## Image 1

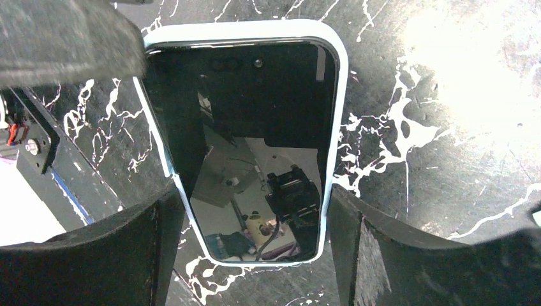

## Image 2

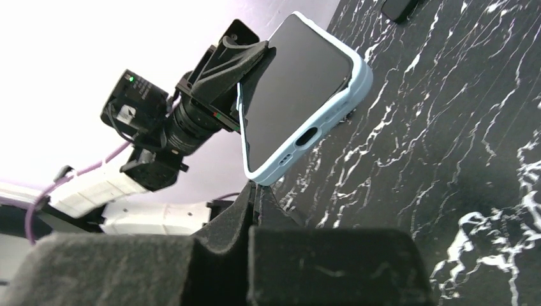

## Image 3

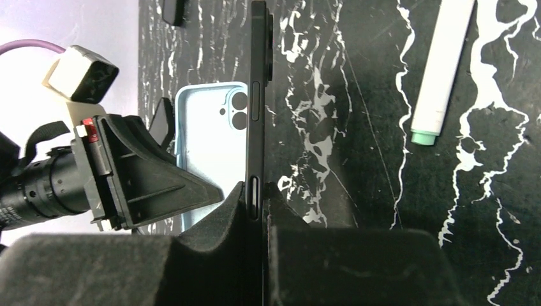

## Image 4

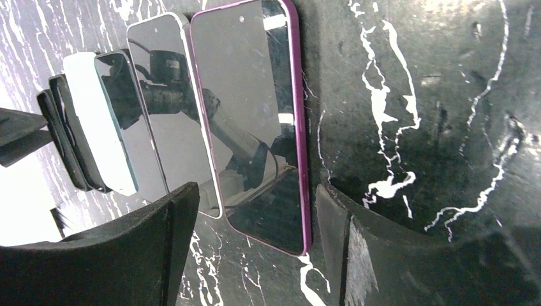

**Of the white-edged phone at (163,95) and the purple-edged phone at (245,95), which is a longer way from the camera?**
The white-edged phone.

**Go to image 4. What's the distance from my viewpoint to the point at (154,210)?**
0.101 metres.

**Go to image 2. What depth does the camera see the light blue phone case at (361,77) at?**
0.107 metres.

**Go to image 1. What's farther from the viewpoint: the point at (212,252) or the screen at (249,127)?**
The point at (212,252).

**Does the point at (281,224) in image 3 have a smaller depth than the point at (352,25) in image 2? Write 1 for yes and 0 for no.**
1

